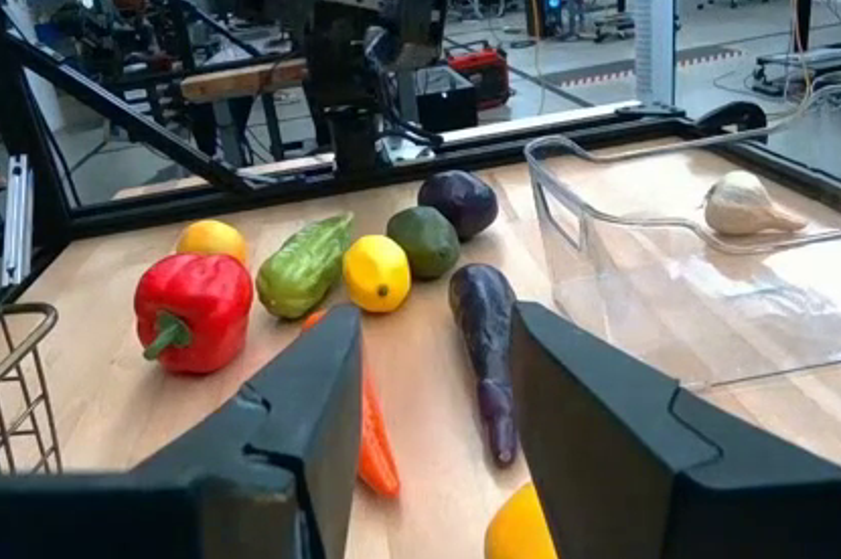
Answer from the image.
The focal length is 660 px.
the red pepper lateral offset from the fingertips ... Left 119 mm
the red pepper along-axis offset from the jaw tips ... 279 mm
